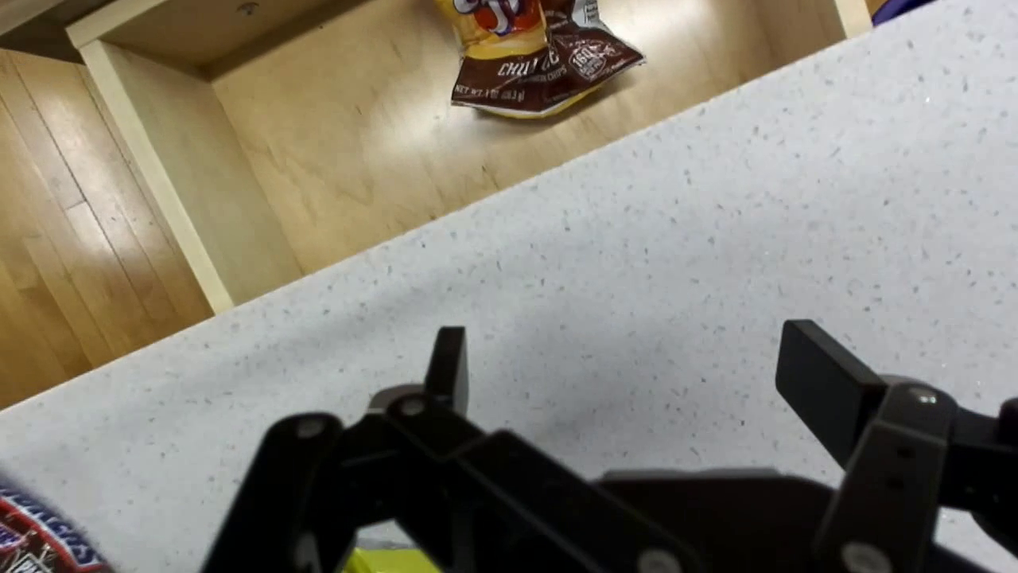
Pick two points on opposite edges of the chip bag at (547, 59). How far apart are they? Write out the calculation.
Real size ≈ 10.8 cm
Edge pixels: (463, 59), (643, 59)
Size in the image = 643 - 463 = 180 px
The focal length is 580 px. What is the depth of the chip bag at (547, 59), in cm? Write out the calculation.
Distance = focal length · real size / size in the image = 580 · 10.8 / 180 = 34.8 cm
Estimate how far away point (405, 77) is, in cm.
38.5
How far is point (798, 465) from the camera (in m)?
0.246
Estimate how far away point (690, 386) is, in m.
0.243
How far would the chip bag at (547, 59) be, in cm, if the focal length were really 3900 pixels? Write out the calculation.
Distance = focal length · real size / size in the image = 3900 · 10.8 / 180 = 234.0 cm
